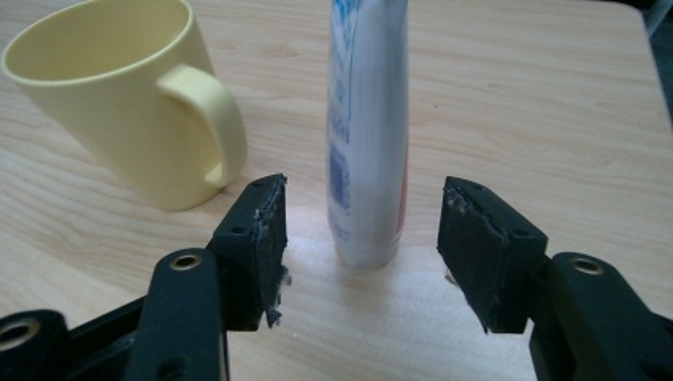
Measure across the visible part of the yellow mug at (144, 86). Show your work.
Real size ≈ 7.8 cm
Edges: (86, 145), (199, 32)
Size in pixels = sqrt((199 - 86)^2 + (145 - 32)^2) = 160 px
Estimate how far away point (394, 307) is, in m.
0.174
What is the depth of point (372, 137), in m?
0.123
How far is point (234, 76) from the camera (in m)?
0.310
